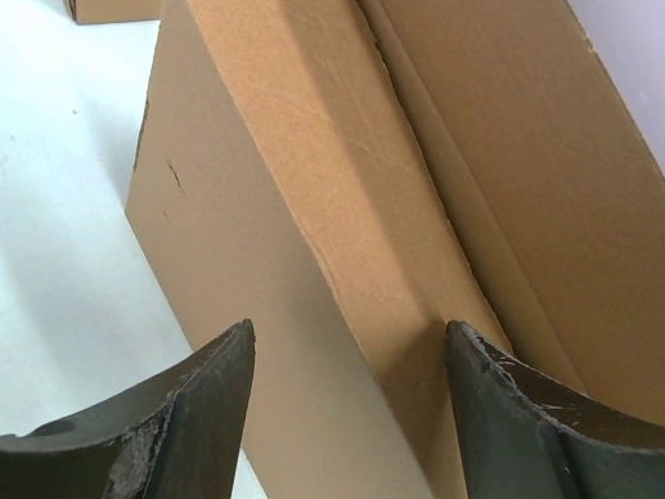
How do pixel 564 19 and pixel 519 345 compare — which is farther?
pixel 519 345

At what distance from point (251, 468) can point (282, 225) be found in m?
0.187

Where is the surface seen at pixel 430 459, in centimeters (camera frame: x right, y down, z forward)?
(2.8, 6.1, 14.1)

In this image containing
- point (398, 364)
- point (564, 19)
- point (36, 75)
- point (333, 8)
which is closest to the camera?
point (564, 19)

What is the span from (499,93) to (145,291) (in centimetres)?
22.0

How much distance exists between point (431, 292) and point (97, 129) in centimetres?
23.9

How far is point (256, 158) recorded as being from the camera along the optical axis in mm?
148

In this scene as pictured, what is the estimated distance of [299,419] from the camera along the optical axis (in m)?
0.198

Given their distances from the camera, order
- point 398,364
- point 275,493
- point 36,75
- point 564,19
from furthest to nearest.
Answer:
point 36,75, point 275,493, point 398,364, point 564,19

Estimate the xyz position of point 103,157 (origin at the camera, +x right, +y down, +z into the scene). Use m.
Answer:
(-0.133, -0.053, 0.300)

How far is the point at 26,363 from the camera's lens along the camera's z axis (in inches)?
9.91

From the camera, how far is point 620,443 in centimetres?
6.2

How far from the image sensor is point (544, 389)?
0.298 ft

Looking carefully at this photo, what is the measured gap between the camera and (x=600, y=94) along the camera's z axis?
0.407ft

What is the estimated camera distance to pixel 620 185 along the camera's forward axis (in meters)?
0.128

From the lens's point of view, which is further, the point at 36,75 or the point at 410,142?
the point at 36,75

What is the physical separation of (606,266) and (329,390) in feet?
0.304

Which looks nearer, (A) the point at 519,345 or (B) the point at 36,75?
(A) the point at 519,345

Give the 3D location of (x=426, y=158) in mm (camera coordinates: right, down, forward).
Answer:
(33, -31, 175)

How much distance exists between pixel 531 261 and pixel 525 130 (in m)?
0.040

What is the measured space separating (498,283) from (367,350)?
5.6cm

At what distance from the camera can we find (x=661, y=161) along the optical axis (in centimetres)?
58.6

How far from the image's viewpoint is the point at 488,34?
142 millimetres
